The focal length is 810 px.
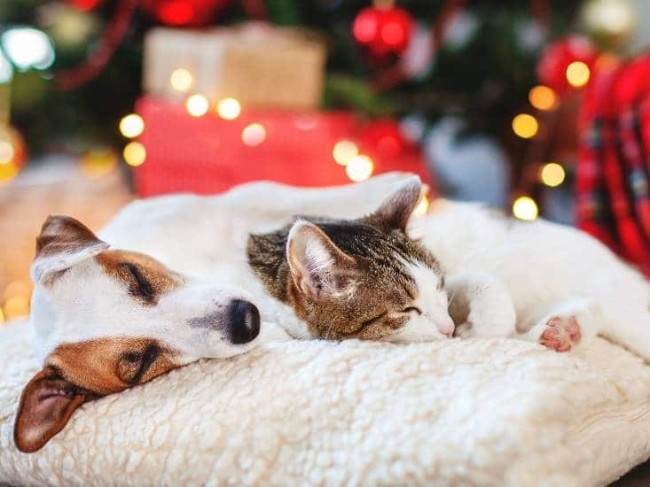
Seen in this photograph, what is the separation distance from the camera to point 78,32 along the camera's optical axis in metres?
2.56

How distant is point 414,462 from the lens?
770 mm

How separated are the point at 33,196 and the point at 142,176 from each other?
329 millimetres

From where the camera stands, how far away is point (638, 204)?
181cm

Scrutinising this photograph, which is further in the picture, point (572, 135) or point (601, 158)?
point (572, 135)

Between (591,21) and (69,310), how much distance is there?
2.12 m

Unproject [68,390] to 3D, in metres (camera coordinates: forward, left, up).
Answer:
(0.93, 0.29, -0.17)

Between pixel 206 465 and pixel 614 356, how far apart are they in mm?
528

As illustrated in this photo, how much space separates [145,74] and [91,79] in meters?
0.35

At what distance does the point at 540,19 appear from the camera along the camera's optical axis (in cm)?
267

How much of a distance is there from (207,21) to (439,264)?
1650 millimetres

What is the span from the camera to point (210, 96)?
2.29m

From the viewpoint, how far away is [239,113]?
2249 mm

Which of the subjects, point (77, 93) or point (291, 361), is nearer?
point (291, 361)

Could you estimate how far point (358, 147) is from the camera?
7.67ft

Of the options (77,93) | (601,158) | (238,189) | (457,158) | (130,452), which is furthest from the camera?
(457,158)

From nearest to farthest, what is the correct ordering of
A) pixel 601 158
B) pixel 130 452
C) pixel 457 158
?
pixel 130 452 → pixel 601 158 → pixel 457 158

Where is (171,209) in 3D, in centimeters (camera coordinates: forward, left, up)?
(117, 22, 5)

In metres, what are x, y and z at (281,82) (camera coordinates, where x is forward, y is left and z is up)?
(2.32, 0.12, 0.46)

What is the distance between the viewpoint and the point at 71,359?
3.00ft

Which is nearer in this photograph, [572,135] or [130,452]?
[130,452]

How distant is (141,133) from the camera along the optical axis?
2.41 m

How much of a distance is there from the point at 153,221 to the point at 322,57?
1.36 meters
